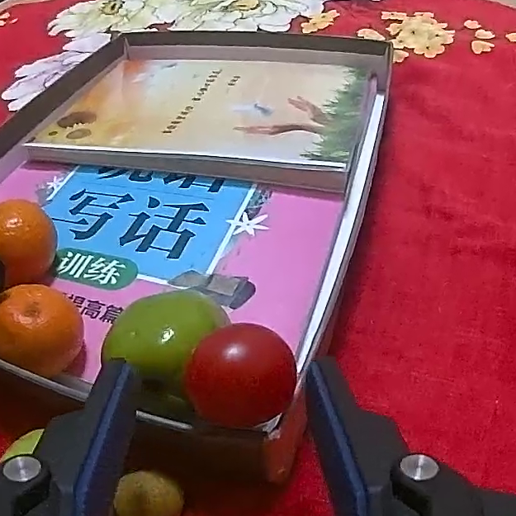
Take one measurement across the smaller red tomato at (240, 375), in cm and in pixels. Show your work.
True size ~ 2.7 cm
Endpoints: (240, 324), (240, 427)
Size in pixels = 427 - 324 = 103 px
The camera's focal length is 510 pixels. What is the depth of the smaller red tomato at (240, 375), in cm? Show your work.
Distance = focal length * true size / size in pixels = 510 * 2.7 / 103 = 13.4 cm
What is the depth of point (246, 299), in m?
0.209
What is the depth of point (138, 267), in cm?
23.0
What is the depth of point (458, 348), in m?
0.173
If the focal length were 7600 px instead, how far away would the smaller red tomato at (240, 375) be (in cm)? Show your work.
Distance = focal length * true size / size in pixels = 7600 * 2.7 / 103 = 199.2 cm
